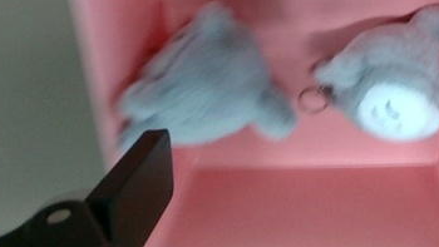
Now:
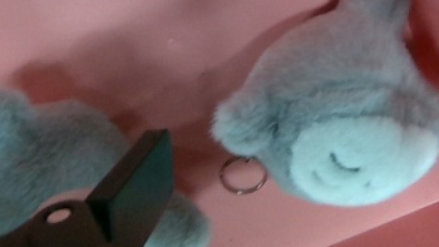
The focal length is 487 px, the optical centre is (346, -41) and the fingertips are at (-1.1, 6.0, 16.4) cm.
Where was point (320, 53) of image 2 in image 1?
[397, 46]
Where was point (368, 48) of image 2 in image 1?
[424, 53]
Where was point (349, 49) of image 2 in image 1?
[414, 50]
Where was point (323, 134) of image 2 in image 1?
[387, 90]
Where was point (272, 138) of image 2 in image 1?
[358, 82]
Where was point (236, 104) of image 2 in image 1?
[345, 57]
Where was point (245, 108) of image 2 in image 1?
[350, 61]
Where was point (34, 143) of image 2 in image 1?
[228, 41]
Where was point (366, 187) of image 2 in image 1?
[398, 127]
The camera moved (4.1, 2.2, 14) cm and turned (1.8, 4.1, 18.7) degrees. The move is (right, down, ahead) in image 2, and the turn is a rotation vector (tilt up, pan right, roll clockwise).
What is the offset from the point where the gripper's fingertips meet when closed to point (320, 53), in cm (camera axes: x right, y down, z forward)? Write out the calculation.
Same point in image 1: (397, 46)
Lens distortion: small
Corrected for the turn = (397, 46) rotated by (-1.8, -4.1, -18.7) degrees = (390, 46)
Shift in x = 390 - 320 = 70 px
Pixels from centre = 390 - 346 = 44 px
Depth = (focal length · move right - pixels from centre · move ahead) / shift = (487 · 4.1 - 44 · 14) / 70 = (1996.7 - 616) / 70 = 1380.7 / 70 = 19.7 cm
Right of the camera = (x - centre x) · depth / focal length = (320 - 346) · 19.7 / 487 = -1.1 cm
Down from the camera = (y - centre y) · depth / focal length = (53 - (-41)) · 19.7 / 487 = 3.8 cm
Offset = (right, down, depth) - fingertips = (-1.1, 3.8, 19.7) - (-1.1, 6.0, 16.4) = (0.0, -2.2, 3.3) cm
Between the fingers? no
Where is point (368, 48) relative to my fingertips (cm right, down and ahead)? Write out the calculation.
Same point in image 1: (424, 53)
Lens distortion: small
Corrected for the turn = (424, 53) rotated by (-1.8, -4.1, -18.7) degrees = (418, 43)
Shift in x = 418 - 368 = 50 px
Pixels from centre = 418 - 346 = 72 px
Depth = (focal length · move right - pixels from centre · move ahead) / shift = (487 · 4.1 - 72 · 14) / 50 = (1996.7 - 1008) / 50 = 988.7 / 50 = 19.8 cm
Right of the camera = (x - centre x) · depth / focal length = (368 - 346) · 19.8 / 487 = 0.9 cm
Down from the camera = (y - centre y) · depth / focal length = (48 - (-41)) · 19.8 / 487 = 3.6 cm
Offset = (right, down, depth) - fingertips = (0.9, 3.6, 19.8) - (-1.1, 6.0, 16.4) = (2.0, -2.4, 3.4) cm
Between the fingers? no
